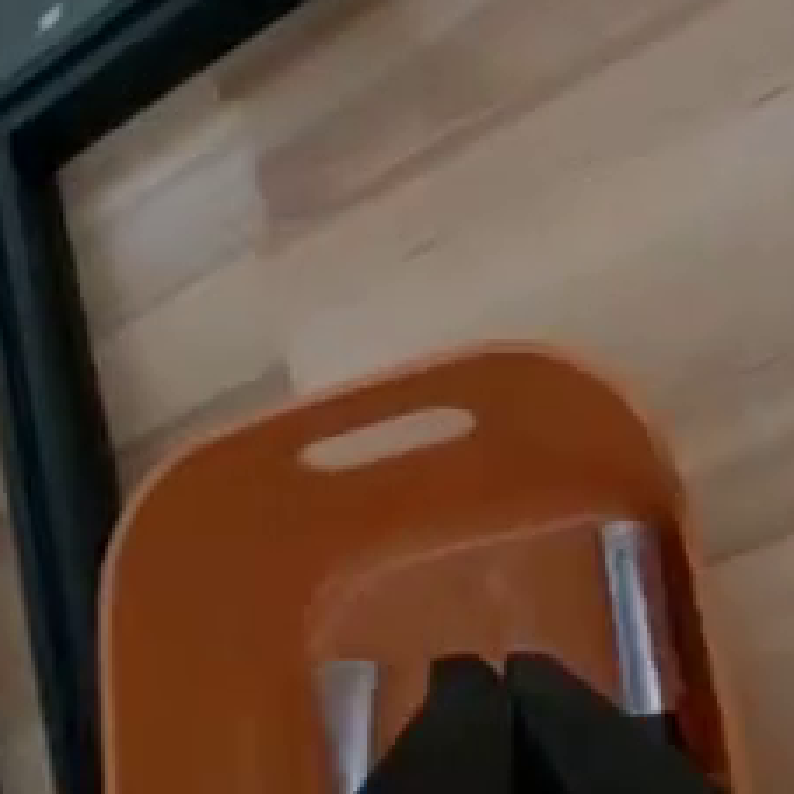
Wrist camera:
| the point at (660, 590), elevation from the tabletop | 0 cm. |
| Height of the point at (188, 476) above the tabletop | 5 cm. |
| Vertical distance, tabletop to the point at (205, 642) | 4 cm. |
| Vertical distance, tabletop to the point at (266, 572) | 2 cm. |
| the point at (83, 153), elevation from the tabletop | 0 cm. |
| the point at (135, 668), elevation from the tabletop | 5 cm. |
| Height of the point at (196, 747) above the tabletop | 4 cm. |
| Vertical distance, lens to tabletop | 22 cm. |
